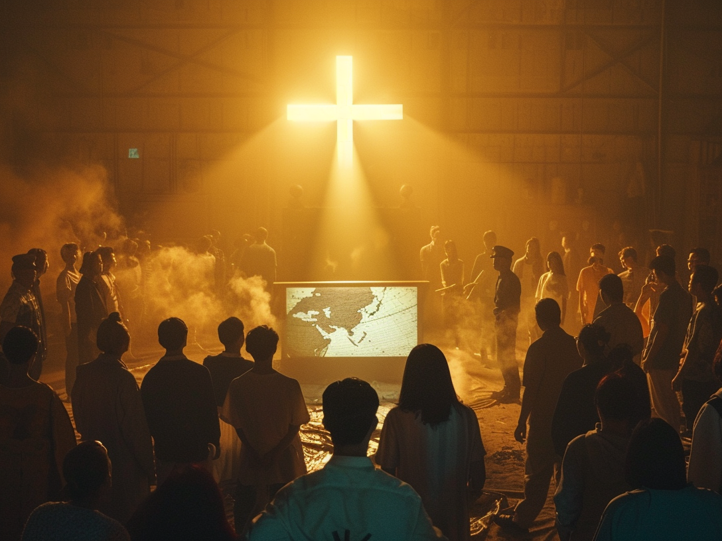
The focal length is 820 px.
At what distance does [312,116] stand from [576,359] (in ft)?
36.2

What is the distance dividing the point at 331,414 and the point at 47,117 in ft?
57.7

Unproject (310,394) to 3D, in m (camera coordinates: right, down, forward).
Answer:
(-0.57, 1.42, 9.35)

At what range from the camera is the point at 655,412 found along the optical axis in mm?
7728

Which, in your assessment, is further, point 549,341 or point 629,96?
point 629,96

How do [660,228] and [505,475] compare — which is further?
[660,228]

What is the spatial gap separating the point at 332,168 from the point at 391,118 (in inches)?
138

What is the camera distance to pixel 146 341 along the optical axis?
536 inches

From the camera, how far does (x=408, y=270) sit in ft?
45.1

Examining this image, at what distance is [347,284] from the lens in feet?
30.8

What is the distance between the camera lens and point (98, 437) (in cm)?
464

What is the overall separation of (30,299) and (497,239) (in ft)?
44.1

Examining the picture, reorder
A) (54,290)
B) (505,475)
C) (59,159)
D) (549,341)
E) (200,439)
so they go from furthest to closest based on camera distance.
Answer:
(59,159) > (54,290) > (505,475) > (549,341) > (200,439)

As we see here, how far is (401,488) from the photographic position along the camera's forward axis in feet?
8.23

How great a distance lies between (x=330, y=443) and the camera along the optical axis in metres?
7.42

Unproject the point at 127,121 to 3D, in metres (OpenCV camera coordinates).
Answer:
(-5.38, -3.44, 18.77)

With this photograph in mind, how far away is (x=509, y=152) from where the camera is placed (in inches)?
747

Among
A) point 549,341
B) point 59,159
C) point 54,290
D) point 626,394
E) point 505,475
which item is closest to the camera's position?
point 626,394

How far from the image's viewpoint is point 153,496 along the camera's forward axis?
9.50 ft

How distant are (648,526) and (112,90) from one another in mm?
17933

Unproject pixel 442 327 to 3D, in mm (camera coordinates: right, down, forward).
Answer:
(1427, 989, 14236)

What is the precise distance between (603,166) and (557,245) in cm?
211
